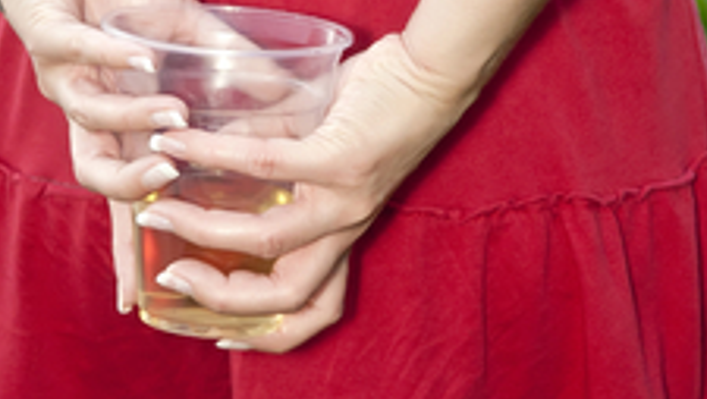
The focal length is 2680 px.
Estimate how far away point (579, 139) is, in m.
1.003
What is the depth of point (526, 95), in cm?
100.1
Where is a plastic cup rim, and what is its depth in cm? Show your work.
Location: (227, 48)
Endpoints: (102, 26), (353, 39)
Apparent span = sqrt((353 - 102)**2 + (39 - 26)**2) = 251 px
Actual span ~ 9.0 cm
Distance from the camera = focal length * actual span / apparent span = 2680 * 9.0 / 251 = 96.1 cm
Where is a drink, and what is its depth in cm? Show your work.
Location: (221, 102)
Endpoints: (186, 334), (243, 7)
Apparent span = sqrt((243 - 186)**2 + (334 - 7)**2) = 332 px
Actual span ~ 12.0 cm
Distance from the camera = focal length * actual span / apparent span = 2680 * 12.0 / 332 = 96.9 cm
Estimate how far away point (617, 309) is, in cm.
100.2
